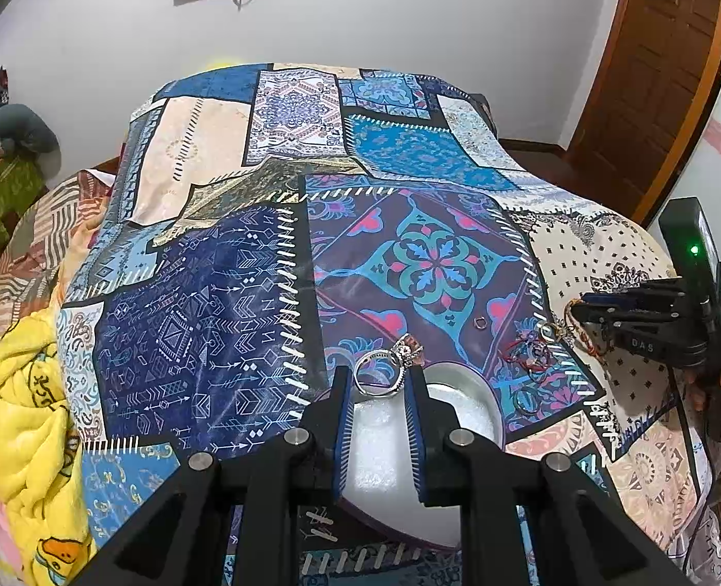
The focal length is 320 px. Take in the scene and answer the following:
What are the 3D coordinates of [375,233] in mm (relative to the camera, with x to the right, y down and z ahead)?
(12, -47, 248)

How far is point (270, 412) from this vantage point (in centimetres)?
16.8

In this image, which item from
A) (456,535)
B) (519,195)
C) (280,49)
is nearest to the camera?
(456,535)

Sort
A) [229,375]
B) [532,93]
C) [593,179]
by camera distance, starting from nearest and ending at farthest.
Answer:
[229,375]
[532,93]
[593,179]

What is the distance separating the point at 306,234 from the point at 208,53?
4.069 feet

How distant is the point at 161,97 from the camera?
0.423 meters

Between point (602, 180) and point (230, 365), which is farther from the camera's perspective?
point (602, 180)

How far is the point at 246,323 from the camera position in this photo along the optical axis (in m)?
0.196

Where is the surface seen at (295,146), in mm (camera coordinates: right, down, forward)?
(-104, -228, 452)

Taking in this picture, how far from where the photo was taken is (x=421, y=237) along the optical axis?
24.9 cm

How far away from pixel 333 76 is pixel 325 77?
21 mm

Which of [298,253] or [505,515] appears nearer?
[505,515]

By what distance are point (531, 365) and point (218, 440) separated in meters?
0.216

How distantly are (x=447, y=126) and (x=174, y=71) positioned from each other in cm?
112.0

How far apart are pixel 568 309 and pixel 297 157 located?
405mm

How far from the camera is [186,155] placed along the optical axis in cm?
40.2

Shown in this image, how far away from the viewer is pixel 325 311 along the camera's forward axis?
209mm

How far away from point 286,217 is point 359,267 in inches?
3.17

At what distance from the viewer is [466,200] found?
0.979 ft

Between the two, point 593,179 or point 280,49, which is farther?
point 593,179

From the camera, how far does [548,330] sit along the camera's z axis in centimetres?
23.2

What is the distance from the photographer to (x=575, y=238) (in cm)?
29.1

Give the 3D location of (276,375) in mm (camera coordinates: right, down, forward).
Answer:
(-50, 49, 180)
